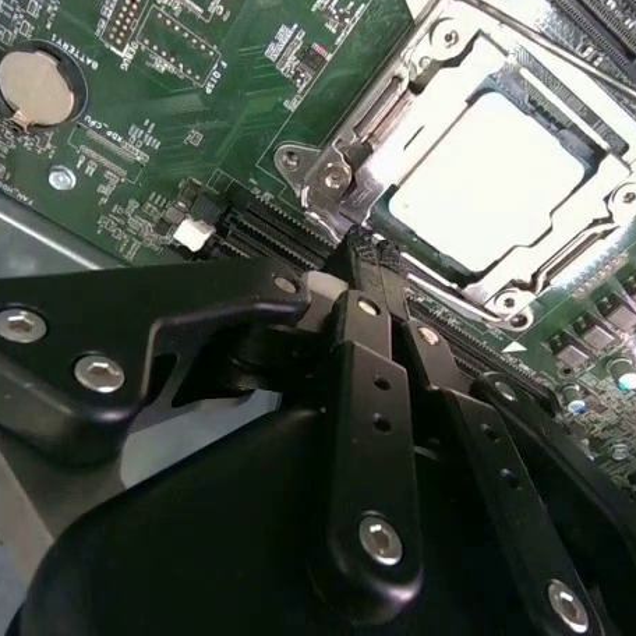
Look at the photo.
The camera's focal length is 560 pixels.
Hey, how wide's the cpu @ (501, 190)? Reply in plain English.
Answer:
Width-wise, the cpu @ (501, 190) comes in at 1.7 in.
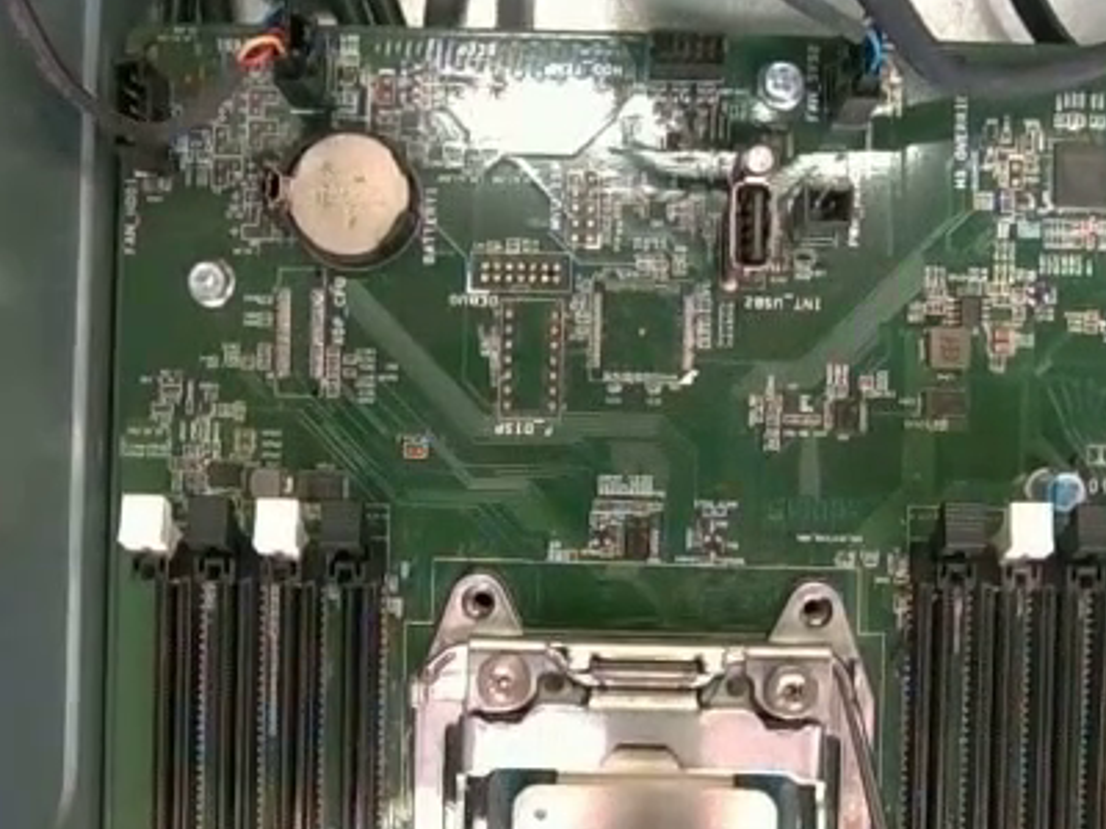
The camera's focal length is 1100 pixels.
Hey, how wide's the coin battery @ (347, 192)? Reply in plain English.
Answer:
Width-wise, the coin battery @ (347, 192) comes in at 0.8 in.
